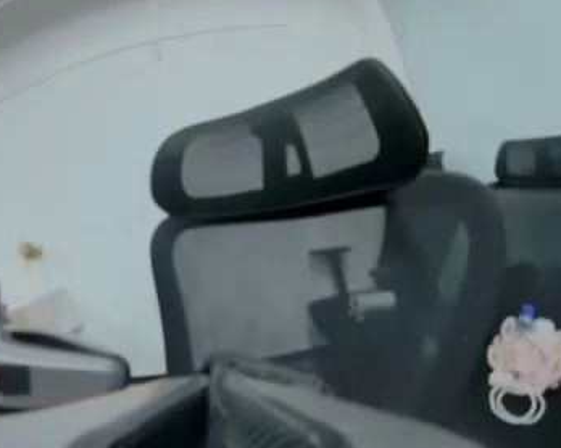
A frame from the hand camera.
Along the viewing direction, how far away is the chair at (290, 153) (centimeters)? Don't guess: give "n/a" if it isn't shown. 31.0
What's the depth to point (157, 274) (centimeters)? 40.2
